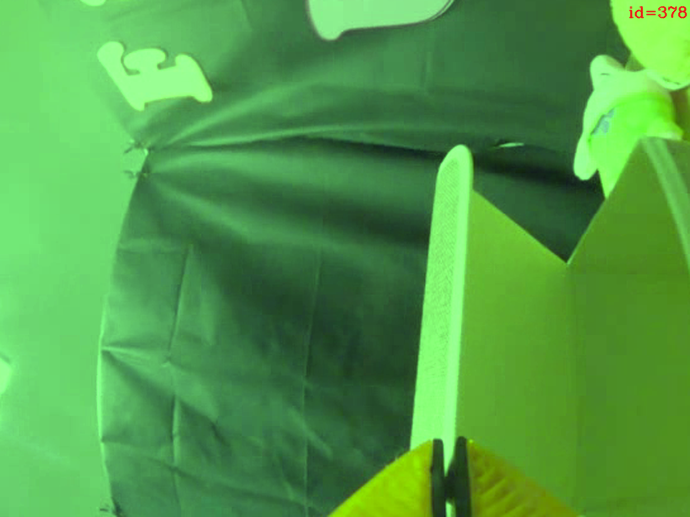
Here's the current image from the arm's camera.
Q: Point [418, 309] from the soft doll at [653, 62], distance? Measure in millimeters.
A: 712
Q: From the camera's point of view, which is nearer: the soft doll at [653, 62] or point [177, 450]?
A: soft doll at [653, 62]
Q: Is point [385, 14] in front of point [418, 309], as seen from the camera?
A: yes
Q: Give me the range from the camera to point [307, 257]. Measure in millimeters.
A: 1006
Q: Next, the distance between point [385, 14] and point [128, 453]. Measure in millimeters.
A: 1337
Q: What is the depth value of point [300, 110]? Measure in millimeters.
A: 985
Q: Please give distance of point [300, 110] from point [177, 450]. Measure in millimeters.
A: 1012
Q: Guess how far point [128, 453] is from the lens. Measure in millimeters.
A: 918
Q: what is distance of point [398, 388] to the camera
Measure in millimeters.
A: 842
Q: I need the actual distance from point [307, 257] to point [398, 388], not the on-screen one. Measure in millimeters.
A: 411
